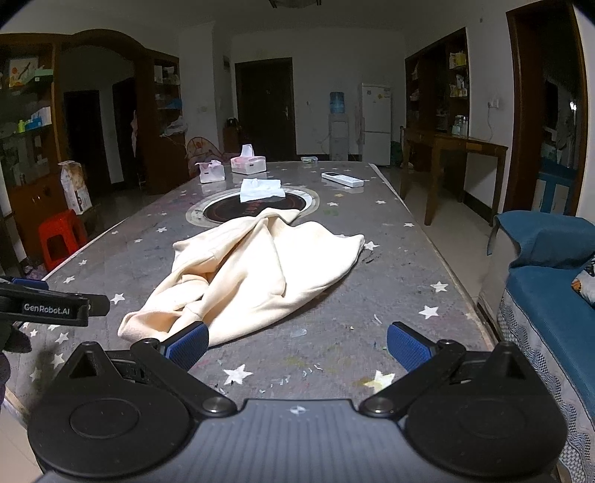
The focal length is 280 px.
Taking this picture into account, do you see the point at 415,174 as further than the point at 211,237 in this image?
Yes

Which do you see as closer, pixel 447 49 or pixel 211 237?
pixel 211 237

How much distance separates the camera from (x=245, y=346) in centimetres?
24.6

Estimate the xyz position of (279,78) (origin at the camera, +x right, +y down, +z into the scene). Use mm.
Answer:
(-327, -3177, 4174)

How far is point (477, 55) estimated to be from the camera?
175.7cm

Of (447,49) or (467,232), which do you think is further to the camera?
(447,49)

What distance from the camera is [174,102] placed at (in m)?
3.49

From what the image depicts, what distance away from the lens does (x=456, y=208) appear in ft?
8.39

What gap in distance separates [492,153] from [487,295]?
1.49 meters

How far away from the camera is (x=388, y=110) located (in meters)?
3.94

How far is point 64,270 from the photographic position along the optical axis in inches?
15.25

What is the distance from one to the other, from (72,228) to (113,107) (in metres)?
3.56

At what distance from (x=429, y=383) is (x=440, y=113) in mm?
4586

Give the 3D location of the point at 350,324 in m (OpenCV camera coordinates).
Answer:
(0.053, 0.068, 0.268)

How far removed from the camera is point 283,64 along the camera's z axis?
158.53 inches

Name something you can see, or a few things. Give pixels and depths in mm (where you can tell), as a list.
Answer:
- soft garment [257, 268]: 328 mm
- white tissue [260, 189]: 720 mm
- round dark inset [257, 209]
- blue sofa [550, 297]

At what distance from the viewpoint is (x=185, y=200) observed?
717 millimetres

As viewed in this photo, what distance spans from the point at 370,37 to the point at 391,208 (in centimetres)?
499.0
